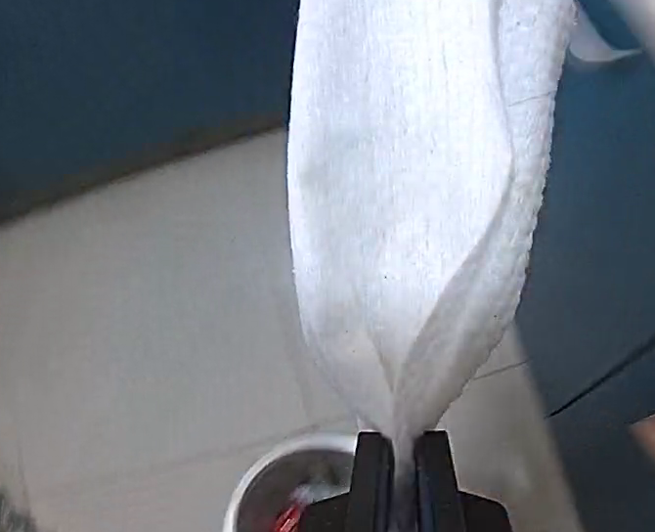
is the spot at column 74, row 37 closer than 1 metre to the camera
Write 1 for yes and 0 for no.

1

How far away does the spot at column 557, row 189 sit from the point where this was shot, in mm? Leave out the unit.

563

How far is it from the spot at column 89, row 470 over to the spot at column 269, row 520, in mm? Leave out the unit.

412

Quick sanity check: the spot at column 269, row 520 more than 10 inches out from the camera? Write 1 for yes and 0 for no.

1

